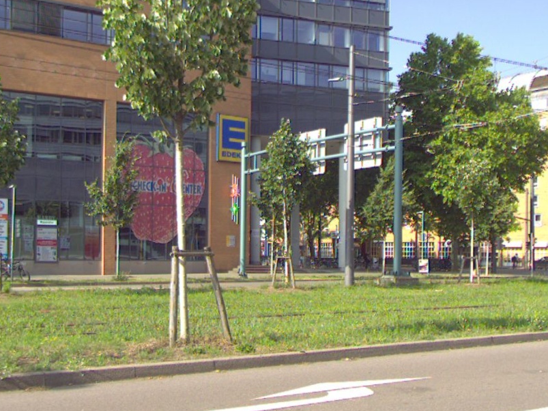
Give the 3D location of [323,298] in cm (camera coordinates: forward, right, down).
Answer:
(1944, 137, 257)

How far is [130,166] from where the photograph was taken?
113ft

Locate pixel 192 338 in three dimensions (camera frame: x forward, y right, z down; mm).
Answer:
(8743, -1095, 1683)

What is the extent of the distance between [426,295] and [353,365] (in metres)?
14.4

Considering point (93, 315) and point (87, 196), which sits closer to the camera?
point (93, 315)

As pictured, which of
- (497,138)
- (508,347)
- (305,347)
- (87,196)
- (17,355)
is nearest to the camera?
(17,355)

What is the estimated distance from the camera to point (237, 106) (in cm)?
4700

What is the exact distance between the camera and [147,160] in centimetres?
4297

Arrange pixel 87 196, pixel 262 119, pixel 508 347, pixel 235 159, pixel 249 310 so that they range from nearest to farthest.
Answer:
pixel 508 347, pixel 249 310, pixel 87 196, pixel 235 159, pixel 262 119

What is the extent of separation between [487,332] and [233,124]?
37.0 metres

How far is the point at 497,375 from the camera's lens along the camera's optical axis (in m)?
7.68

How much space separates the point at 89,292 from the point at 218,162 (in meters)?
26.6

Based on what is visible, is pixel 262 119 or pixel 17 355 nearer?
pixel 17 355

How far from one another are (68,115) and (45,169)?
8671mm

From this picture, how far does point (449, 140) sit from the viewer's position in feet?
188

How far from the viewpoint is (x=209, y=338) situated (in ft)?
28.6

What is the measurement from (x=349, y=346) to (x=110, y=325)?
515cm

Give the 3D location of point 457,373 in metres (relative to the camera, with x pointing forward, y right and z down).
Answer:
(7.73, 2.04, 1.82)

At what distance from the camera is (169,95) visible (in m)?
8.86

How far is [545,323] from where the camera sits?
11758mm

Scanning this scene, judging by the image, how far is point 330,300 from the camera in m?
18.9

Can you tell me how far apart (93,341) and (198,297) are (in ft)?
33.4

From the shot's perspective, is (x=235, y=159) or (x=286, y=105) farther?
(x=286, y=105)
